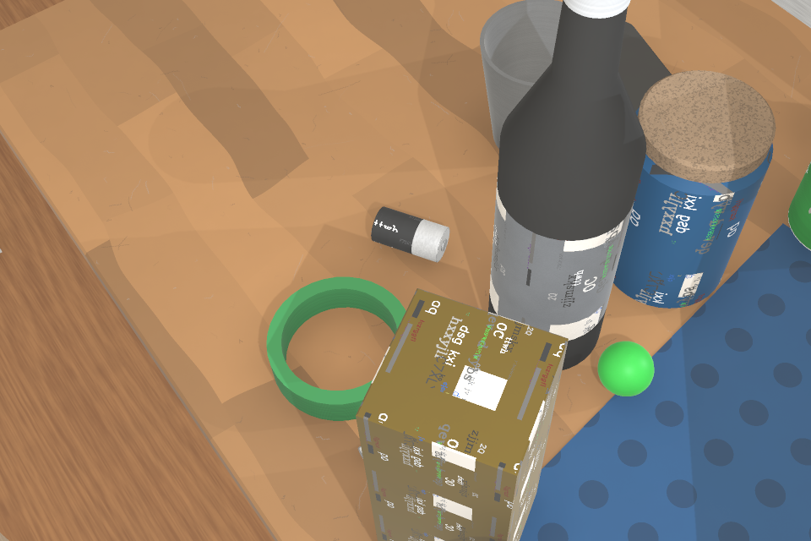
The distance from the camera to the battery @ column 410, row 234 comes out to 27.1 in.
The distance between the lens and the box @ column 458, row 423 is 16.7 in.
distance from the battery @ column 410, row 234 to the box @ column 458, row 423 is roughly 11.0 in
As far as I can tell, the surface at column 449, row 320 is 17.8 in from the camera.
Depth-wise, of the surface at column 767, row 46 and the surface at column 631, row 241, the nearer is the surface at column 631, row 241.
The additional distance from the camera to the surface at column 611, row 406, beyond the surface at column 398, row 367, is 7.7 in.
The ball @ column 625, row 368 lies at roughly 24.2 in from the camera.
